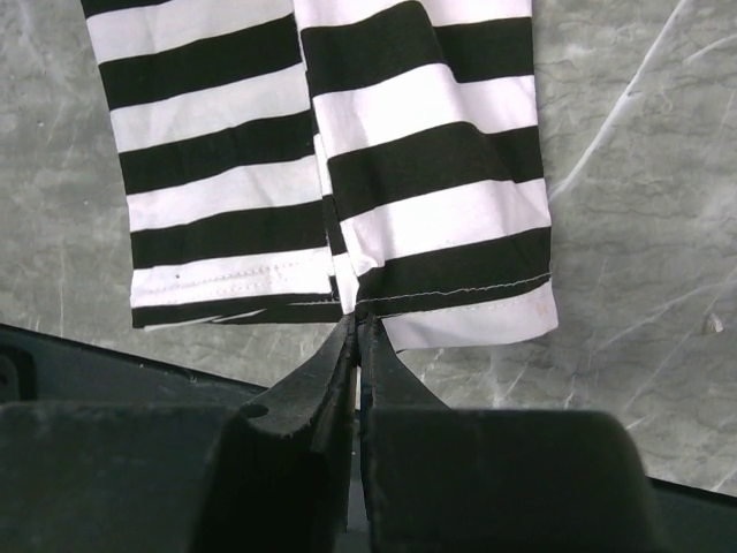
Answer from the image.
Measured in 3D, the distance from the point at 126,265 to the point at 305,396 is 196 mm.
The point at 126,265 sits 237 mm from the camera.
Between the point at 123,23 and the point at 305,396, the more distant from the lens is the point at 123,23.
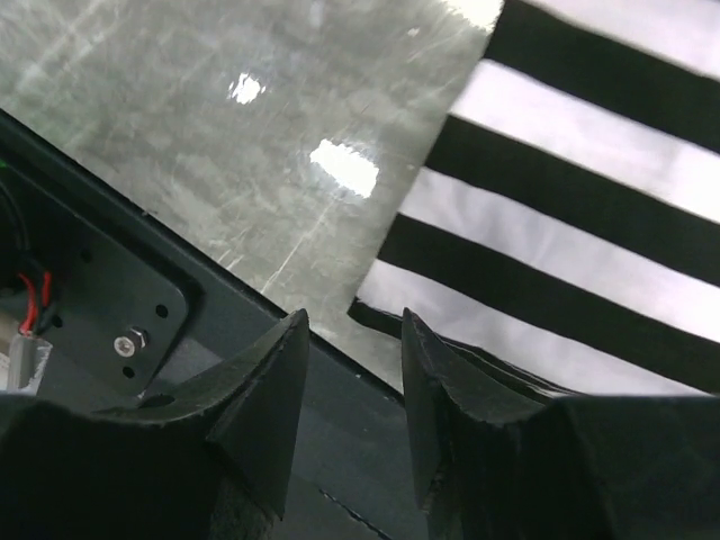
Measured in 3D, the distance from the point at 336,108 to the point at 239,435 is 121 mm.
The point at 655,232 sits 152 mm from the camera.
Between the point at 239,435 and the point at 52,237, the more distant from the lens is the point at 52,237.
